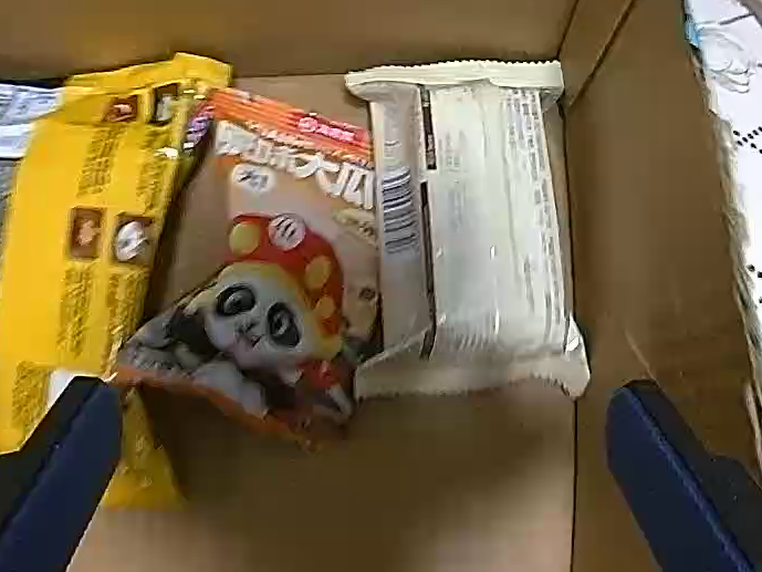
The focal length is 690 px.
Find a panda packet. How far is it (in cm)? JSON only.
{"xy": [270, 340], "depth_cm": 20.0}
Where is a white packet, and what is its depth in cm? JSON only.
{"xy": [473, 280], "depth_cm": 19.7}
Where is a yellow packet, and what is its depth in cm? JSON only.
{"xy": [98, 175], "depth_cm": 21.5}
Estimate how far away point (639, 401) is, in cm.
9.7
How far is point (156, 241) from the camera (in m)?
0.21
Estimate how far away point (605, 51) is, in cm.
19.7
